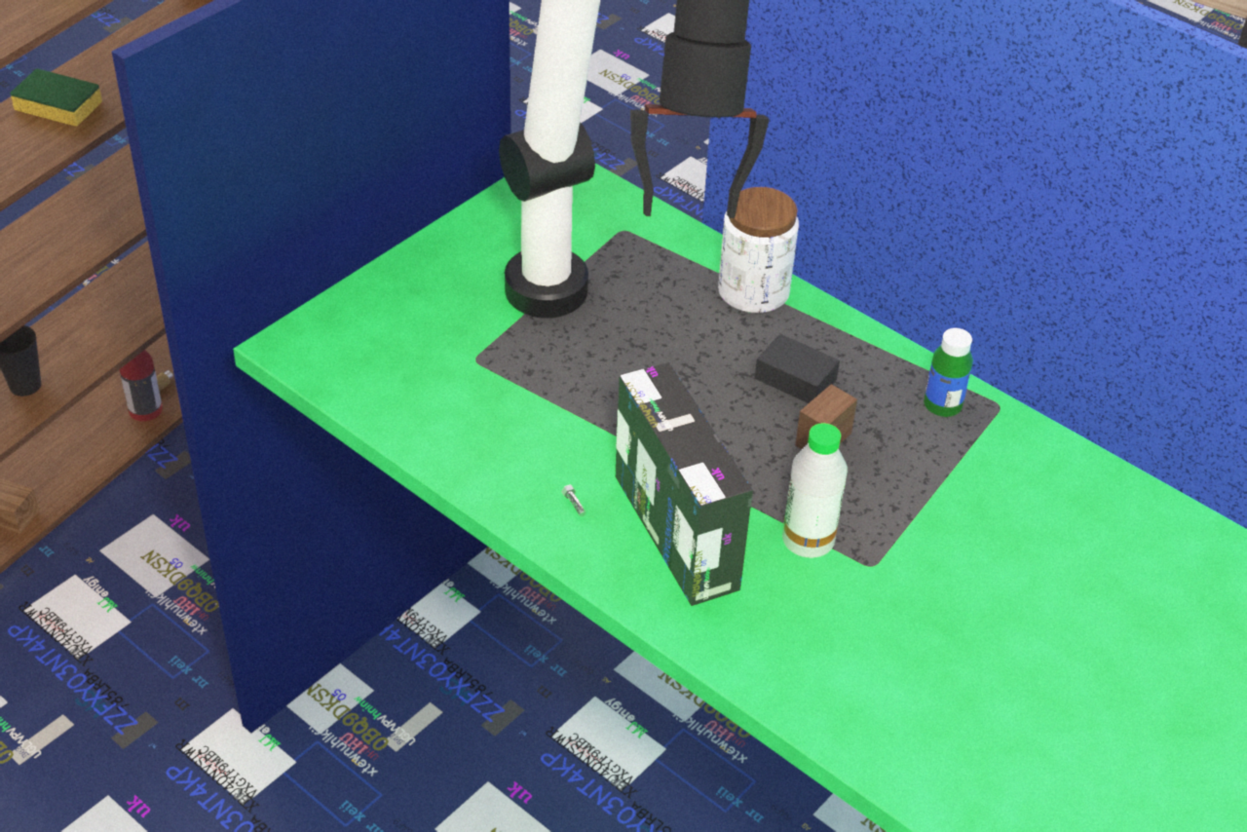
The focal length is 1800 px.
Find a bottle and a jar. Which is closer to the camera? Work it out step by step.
Bottle: at (815, 494), depth ≈ 175.4 cm
Jar: at (759, 250), depth ≈ 201.0 cm
Compare the depths: 175.4 < 201.0
Closer: bottle
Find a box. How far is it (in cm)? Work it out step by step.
Location: (682, 483)
Endpoints: (620, 375), (741, 580)
Span in the image = √((741 - 620)² + (580 - 375)²) = 238 px
Real span ≈ 23.3 cm
Distance from the camera = focal length × real span / span in the image = 1800 × 23.3 / 238 = 176.2 cm
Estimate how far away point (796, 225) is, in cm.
202.6
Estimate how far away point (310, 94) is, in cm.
204.6
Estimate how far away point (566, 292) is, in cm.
204.4
